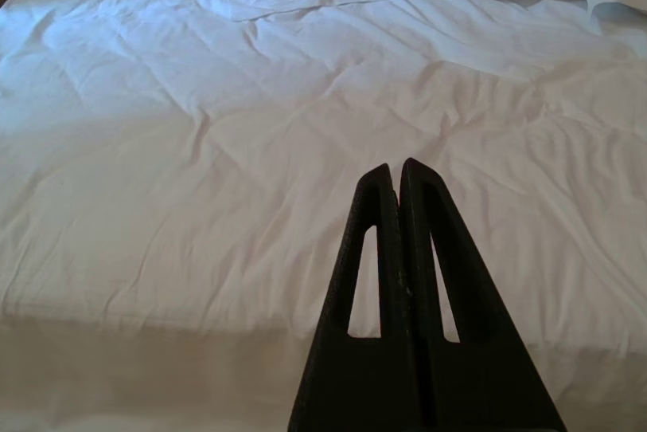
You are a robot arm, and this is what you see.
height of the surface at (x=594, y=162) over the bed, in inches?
0.0

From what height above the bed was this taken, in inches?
15.3

